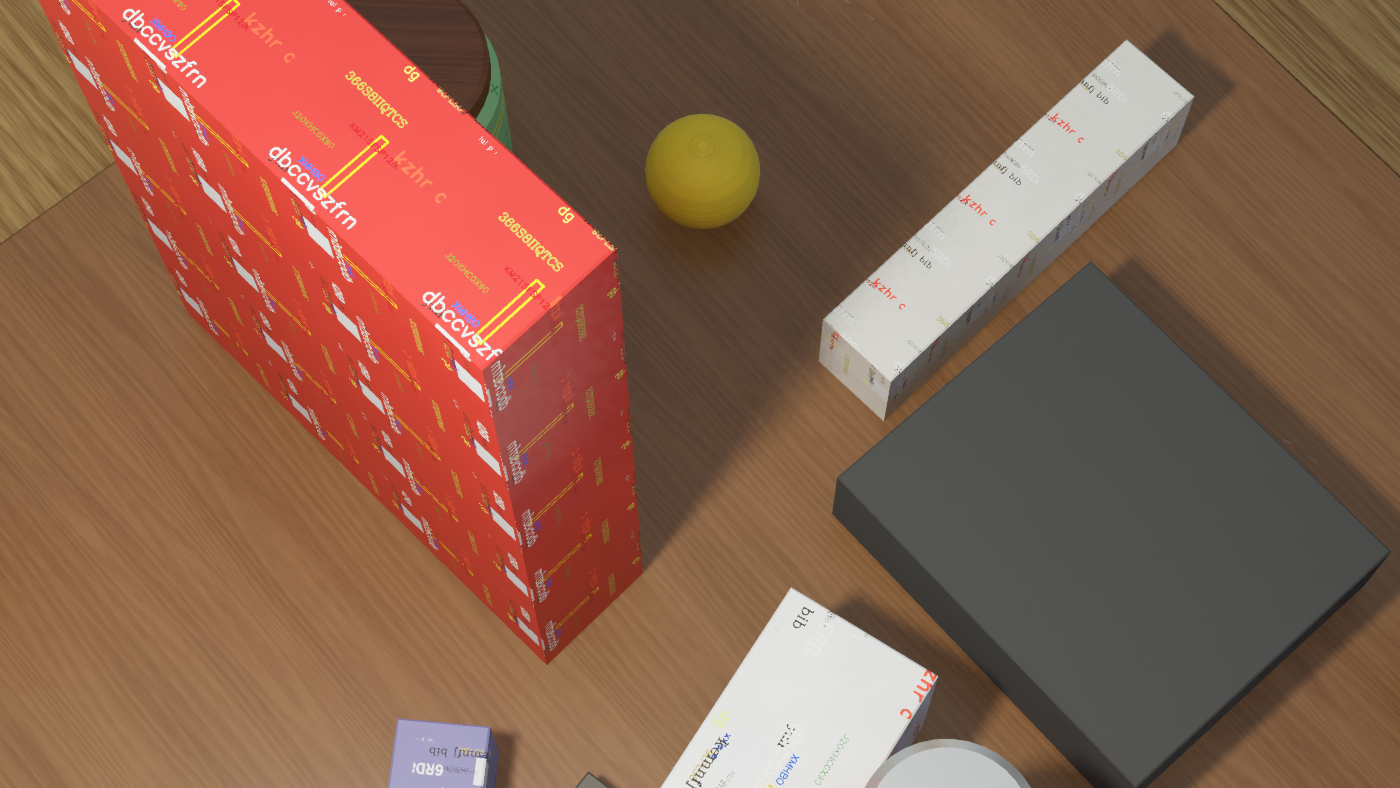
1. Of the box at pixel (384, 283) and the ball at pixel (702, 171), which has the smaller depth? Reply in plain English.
The box, by the look of it.
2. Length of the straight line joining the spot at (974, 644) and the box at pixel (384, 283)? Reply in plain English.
The distance is about 35.6 centimeters.
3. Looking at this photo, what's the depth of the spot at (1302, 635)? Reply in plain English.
The spot at (1302, 635) sits about 100.8 centimeters away.
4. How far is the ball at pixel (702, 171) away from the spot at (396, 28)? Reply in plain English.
Around 13.9 centimeters.
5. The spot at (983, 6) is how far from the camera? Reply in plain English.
It's about 115.4 centimeters away.
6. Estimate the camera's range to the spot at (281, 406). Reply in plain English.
The camera is 108.5 centimeters from the spot at (281, 406).
